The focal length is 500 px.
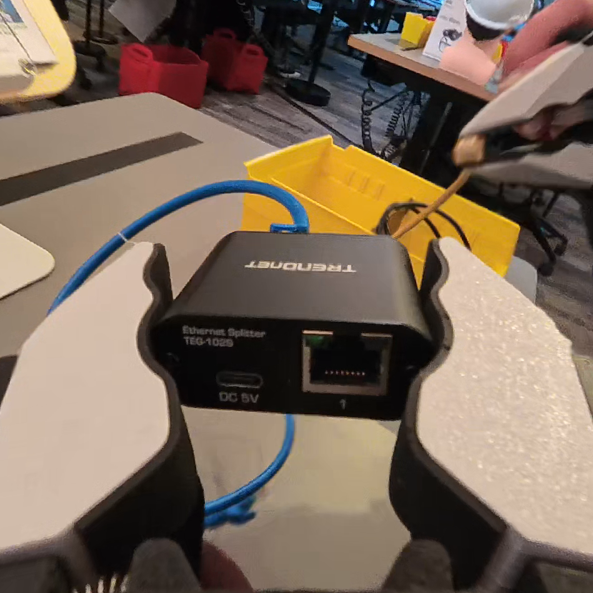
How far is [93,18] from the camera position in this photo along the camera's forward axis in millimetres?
3964

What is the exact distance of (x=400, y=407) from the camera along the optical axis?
0.10 m

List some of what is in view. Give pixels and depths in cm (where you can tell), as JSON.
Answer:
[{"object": "yellow bin", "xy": [343, 184], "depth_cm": 70.1}, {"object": "blue ethernet cord", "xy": [188, 197]}, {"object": "orange cord", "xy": [442, 198]}, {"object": "black switch", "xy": [292, 327], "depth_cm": 9.2}]

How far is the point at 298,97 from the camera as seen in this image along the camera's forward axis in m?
3.87

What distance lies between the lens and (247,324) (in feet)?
0.31

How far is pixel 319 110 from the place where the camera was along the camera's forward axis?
378.7 centimetres

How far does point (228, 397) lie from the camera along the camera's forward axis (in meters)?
0.10

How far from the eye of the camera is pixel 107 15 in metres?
4.17
